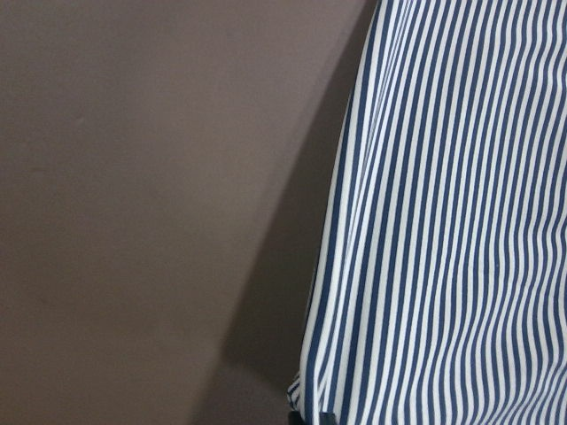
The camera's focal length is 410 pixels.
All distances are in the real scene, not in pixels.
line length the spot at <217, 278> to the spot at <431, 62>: 17.1 cm
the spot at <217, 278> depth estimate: 21.4 cm
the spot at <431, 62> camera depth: 23.7 cm
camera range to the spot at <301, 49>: 23.1 cm
